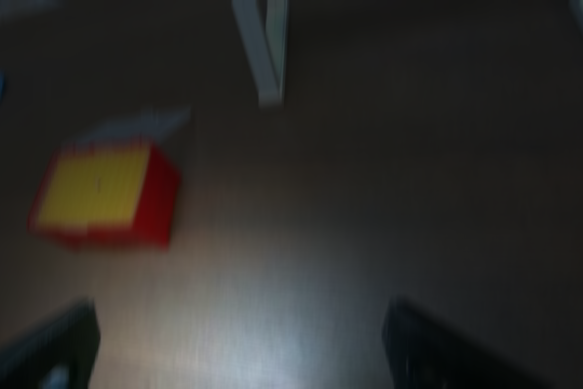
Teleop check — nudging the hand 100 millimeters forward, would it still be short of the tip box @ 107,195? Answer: yes
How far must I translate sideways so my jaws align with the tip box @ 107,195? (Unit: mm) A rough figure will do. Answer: 121 left
